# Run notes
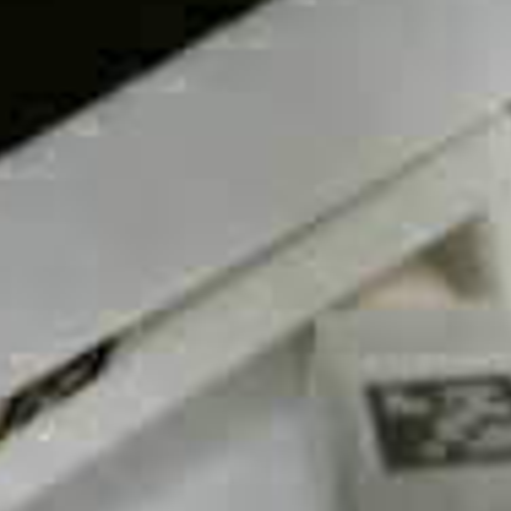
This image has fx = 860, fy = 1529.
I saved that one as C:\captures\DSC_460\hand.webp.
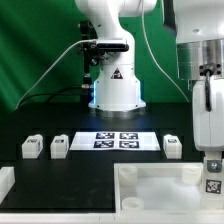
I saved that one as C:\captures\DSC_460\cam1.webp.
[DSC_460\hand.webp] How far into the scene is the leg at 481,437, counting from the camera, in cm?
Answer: 10.4cm.
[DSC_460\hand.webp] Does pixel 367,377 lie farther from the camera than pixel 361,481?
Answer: Yes.
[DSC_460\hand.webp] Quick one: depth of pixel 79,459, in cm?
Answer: 13.7cm.
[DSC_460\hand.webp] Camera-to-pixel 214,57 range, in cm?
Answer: 13.2cm.
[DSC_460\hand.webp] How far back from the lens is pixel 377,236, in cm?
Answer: 13.3cm.
